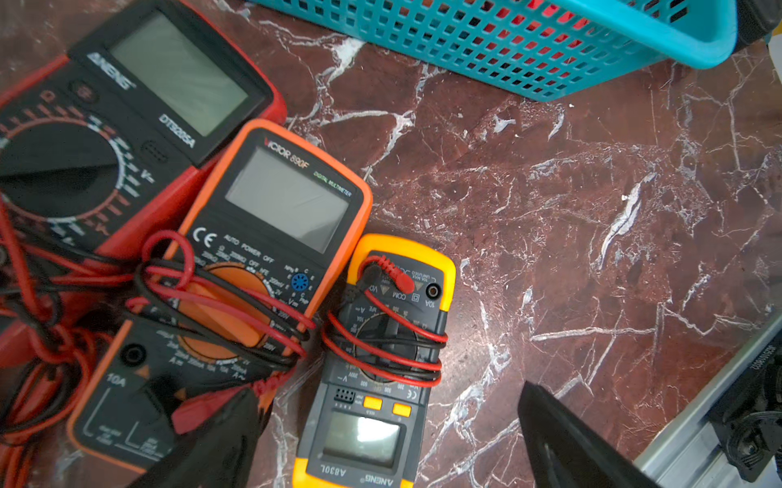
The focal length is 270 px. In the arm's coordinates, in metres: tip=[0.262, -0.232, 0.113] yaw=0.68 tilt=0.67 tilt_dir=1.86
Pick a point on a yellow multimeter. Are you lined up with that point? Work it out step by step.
Yellow multimeter: pixel (381, 358)
Going straight down, the gripper lands at: (361, 357)
Offset right in the image ≈ 0.012 m
Offset up in the image ≈ -0.002 m
Image right, in the arm's axes = (cos(yaw), sin(yaw)) = (cos(0.68), sin(0.68)) = (0.778, 0.629)
Image up, in the arm's axes = (-sin(yaw), cos(yaw)) = (-0.629, 0.778)
Move = offset right · image right + offset up · image up = 0.012 · (0.778, 0.629) + (-0.002) · (-0.629, 0.778) = (0.011, 0.006) m
Goal = tip + move = (0.262, -0.232) + (0.011, 0.006) = (0.273, -0.226) m
Distance to move = √(0.011² + 0.006²) = 0.013 m
Lined up (within 0.02 m)? 0.013 < 0.02, so yes
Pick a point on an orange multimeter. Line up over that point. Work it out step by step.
Orange multimeter: pixel (261, 253)
Going straight down, the gripper lands at: (361, 357)
Offset right in the image ≈ -0.052 m
Offset up in the image ≈ 0.051 m
Image right, in the arm's axes = (cos(yaw), sin(yaw)) = (cos(0.68), sin(0.68)) = (0.778, 0.629)
Image up, in the arm's axes = (-sin(yaw), cos(yaw)) = (-0.629, 0.778)
Move = offset right · image right + offset up · image up = -0.052 · (0.778, 0.629) + 0.051 · (-0.629, 0.778) = (-0.073, 0.007) m
Goal = tip + move = (0.262, -0.232) + (-0.073, 0.007) = (0.189, -0.225) m
Distance to move = √((-0.073)² + 0.007²) = 0.073 m
Lined up before the move (within 0.02 m)? 0.073 ≥ 0.02, so no
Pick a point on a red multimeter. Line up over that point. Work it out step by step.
Red multimeter: pixel (106, 147)
Going straight down, the gripper lands at: (361, 357)
Offset right in the image ≈ -0.127 m
Offset up in the image ≈ 0.100 m
Image right, in the arm's axes = (cos(yaw), sin(yaw)) = (cos(0.68), sin(0.68)) = (0.778, 0.629)
Image up, in the arm's axes = (-sin(yaw), cos(yaw)) = (-0.629, 0.778)
Move = offset right · image right + offset up · image up = -0.127 · (0.778, 0.629) + 0.100 · (-0.629, 0.778) = (-0.162, -0.002) m
Goal = tip + move = (0.262, -0.232) + (-0.162, -0.002) = (0.100, -0.234) m
Distance to move = √((-0.162)² + (-0.002)²) = 0.162 m
Lined up before the move (within 0.02 m)? 0.162 ≥ 0.02, so no
